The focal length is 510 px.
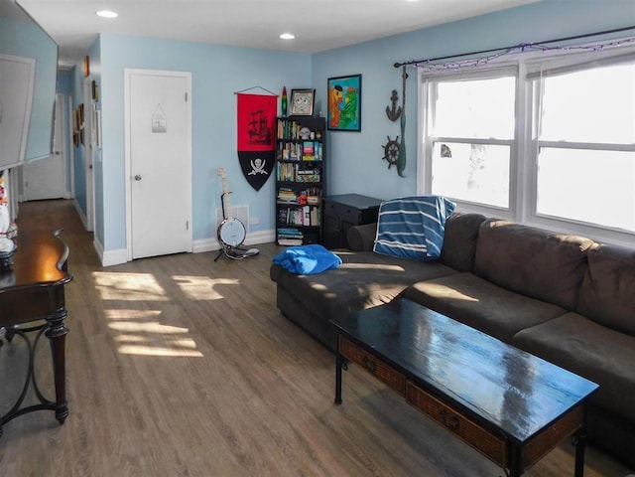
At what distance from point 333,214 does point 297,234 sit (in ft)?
3.26

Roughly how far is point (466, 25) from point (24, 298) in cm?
372

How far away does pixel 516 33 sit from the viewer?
3.77 meters

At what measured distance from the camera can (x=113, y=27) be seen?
4652 mm

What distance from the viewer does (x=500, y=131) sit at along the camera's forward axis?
4094 mm

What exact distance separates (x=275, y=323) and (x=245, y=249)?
2233mm

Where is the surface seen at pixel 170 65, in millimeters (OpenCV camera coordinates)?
(-1534, -1803, 5328)

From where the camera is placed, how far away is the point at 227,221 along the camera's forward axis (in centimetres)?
555

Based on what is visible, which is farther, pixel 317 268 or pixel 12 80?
pixel 317 268

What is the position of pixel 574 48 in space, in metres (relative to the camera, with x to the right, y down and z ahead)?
(1.69, -1.25, 3.37)

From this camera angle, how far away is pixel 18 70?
8.57 feet

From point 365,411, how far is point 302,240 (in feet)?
11.9

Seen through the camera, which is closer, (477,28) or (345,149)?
(477,28)

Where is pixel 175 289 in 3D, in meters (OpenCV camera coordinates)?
(-1.27, 0.46, 4.56)

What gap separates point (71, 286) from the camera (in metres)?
4.61

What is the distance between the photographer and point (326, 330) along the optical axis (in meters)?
3.30

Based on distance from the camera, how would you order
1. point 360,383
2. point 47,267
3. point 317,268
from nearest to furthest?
point 47,267
point 360,383
point 317,268

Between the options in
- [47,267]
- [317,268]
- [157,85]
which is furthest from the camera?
[157,85]

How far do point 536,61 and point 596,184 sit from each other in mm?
970

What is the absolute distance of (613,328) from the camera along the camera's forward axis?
272cm

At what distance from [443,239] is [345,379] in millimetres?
1494

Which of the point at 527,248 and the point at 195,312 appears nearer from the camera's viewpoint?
the point at 527,248

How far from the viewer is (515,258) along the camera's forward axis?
3324 millimetres
